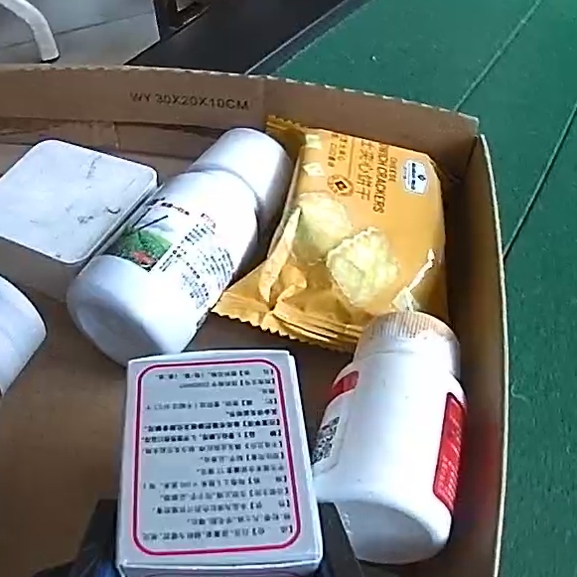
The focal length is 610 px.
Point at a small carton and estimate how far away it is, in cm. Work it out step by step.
Location: (218, 462)
Edges: (118, 487), (312, 485)
Apparent span = √((312 − 118)² + (487 − 485)²) = 194 px
True span ≈ 3.4 cm
Distance = focal length × true span ÷ apparent span = 610 × 3.4 ÷ 194 = 10.7 cm
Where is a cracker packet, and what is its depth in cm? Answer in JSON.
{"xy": [353, 233], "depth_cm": 16.4}
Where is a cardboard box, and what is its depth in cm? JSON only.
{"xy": [489, 283], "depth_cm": 14.8}
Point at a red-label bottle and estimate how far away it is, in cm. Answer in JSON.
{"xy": [397, 452], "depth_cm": 12.4}
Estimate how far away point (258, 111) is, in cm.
19.5
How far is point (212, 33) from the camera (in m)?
0.291
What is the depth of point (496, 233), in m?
0.151
